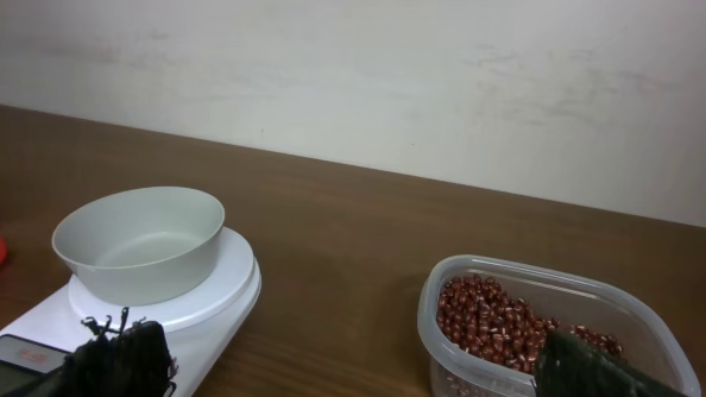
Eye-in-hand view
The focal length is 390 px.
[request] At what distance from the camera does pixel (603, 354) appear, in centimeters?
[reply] 7.5 cm
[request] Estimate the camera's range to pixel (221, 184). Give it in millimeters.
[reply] 561 mm
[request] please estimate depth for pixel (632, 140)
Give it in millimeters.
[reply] 514 mm
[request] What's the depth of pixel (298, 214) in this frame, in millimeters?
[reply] 502 mm
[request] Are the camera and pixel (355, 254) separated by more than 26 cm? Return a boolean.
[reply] true
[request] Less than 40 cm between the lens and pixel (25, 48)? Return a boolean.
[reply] false
